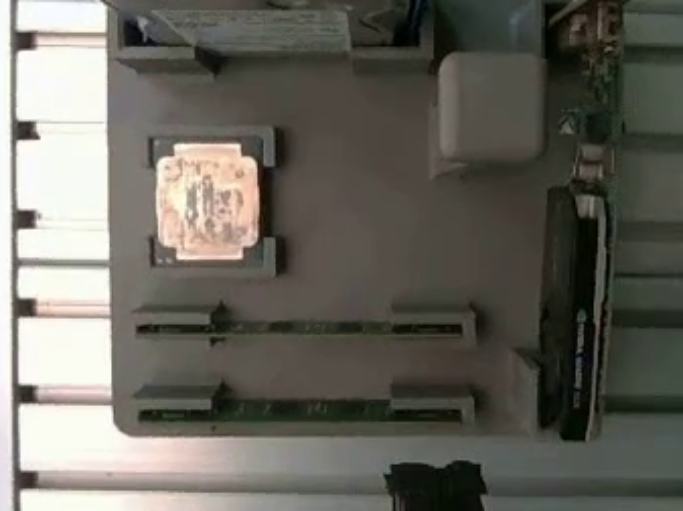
- Suppose the upright expansion card @ (x=578, y=284) and the processor chip @ (x=215, y=201) trade spots. Would the upright expansion card @ (x=578, y=284) then be the one farther left in the image?
- yes
- If the photo were cut vertically halfway between the processor chip @ (x=215, y=201) and the upright expansion card @ (x=578, y=284), would the processor chip @ (x=215, y=201) be on the left or right piece?
- left
- In a top-to-bottom list of what's in the photo, would the processor chip @ (x=215, y=201) be placed ahead of the upright expansion card @ (x=578, y=284)?
- yes
